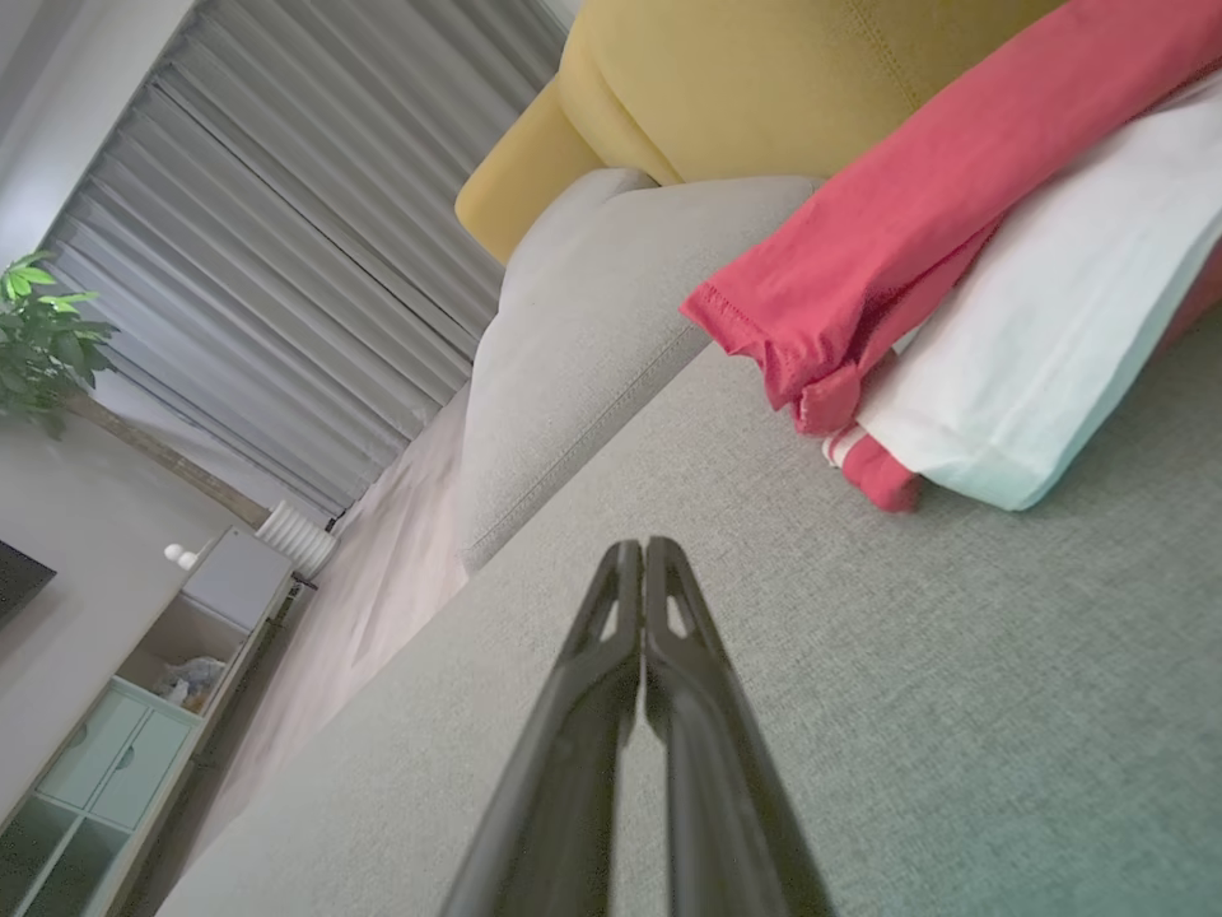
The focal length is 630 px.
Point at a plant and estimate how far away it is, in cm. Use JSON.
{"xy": [1, 343], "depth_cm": 247.9}
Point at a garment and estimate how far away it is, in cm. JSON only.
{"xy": [1044, 254], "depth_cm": 16.4}
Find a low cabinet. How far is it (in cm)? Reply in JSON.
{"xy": [141, 727], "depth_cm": 197.9}
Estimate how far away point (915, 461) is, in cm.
17.8
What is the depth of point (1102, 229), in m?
0.152
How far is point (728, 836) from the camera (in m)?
0.057
